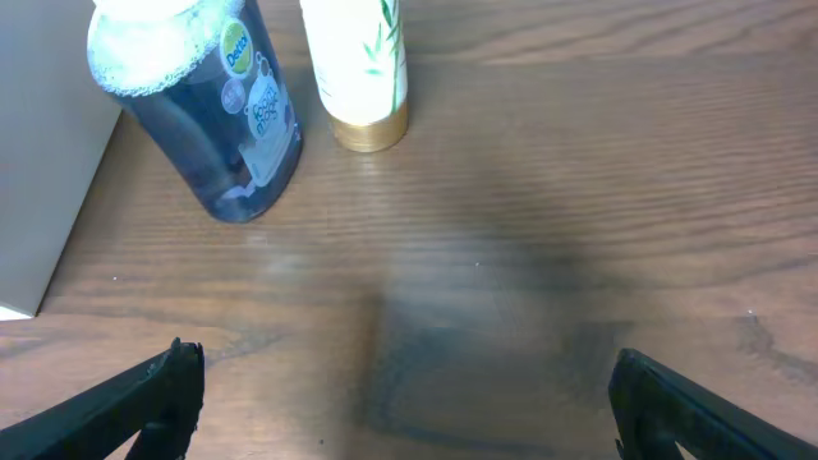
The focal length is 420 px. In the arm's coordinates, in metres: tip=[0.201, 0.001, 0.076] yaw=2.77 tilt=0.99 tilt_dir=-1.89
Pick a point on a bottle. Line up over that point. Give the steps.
Bottle: pixel (353, 27)
Going straight down, the gripper lands at: (419, 427)
Offset right in the picture ~ -0.023 m
Offset up in the picture ~ 0.145 m
Picture right, in the arm's axes = (cos(yaw), sin(yaw)) = (cos(2.77), sin(2.77)) = (-0.932, 0.363)
Picture up, in the arm's axes = (-sin(yaw), cos(yaw)) = (-0.363, -0.932)
Move = offset right * picture right + offset up * picture up = -0.023 * (-0.932, 0.363) + 0.145 * (-0.363, -0.932) = (-0.031, -0.143) m
Target = tip + move = (0.201, 0.001) + (-0.031, -0.143) = (0.170, -0.142) m
Distance to move = sqrt((-0.031)**2 + (-0.143)**2) = 0.146 m
Lined up to begin with (within 0.02 m)? 0.146 >= 0.02, so no
